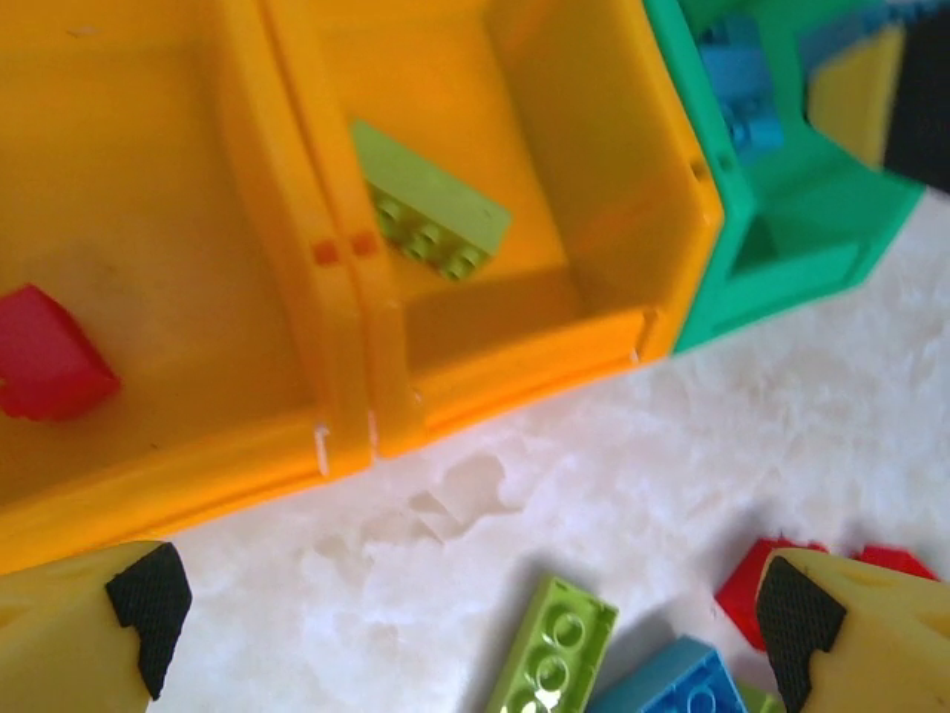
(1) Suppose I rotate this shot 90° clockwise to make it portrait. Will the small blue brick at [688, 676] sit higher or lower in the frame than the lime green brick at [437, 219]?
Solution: lower
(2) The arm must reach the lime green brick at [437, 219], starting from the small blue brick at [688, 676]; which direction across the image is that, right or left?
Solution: left
